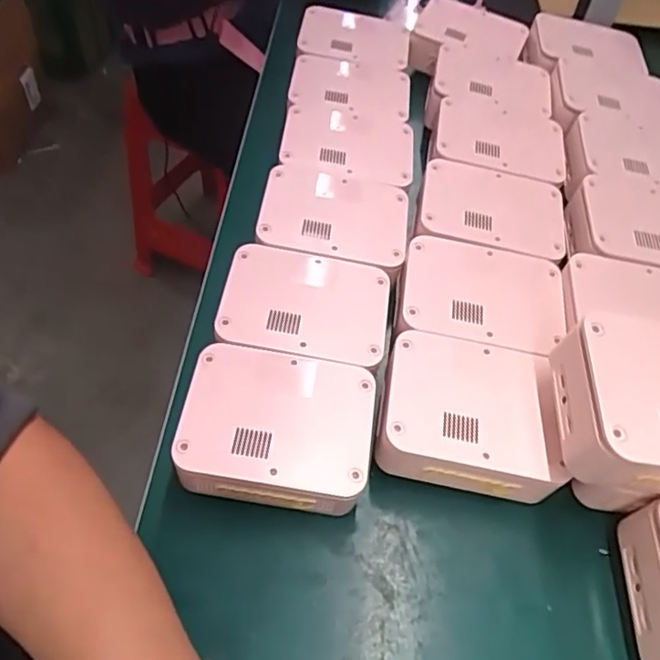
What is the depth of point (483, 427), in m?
0.40
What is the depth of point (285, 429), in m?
0.40
